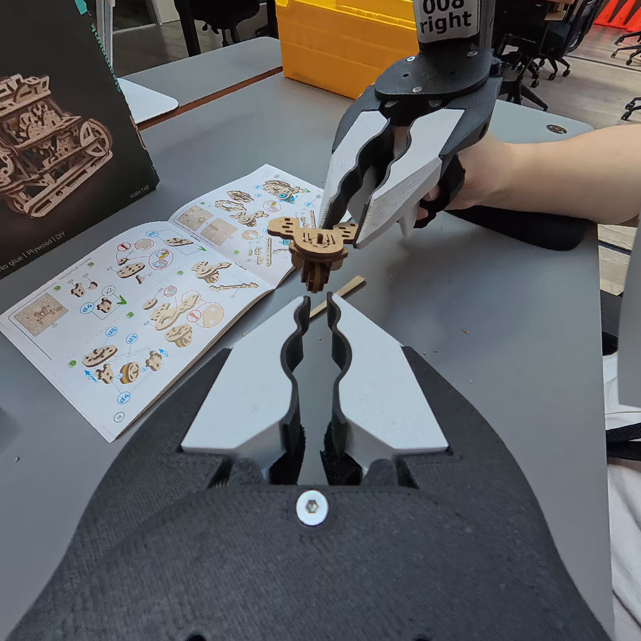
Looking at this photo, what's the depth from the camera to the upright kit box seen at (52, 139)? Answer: Roughly 8.1 in.
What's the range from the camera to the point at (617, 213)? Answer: It's roughly 10.9 in from the lens.
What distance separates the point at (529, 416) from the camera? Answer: The camera is 7.5 in from the point at (529, 416).
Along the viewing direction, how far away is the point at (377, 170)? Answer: Around 7.7 in.
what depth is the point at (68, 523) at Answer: Estimated at 5.5 in.
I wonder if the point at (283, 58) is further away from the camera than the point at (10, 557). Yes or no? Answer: yes
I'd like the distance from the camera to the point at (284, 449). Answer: Looks like 3.0 in.
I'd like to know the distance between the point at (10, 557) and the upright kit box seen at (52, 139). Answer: My estimate is 10.7 in.
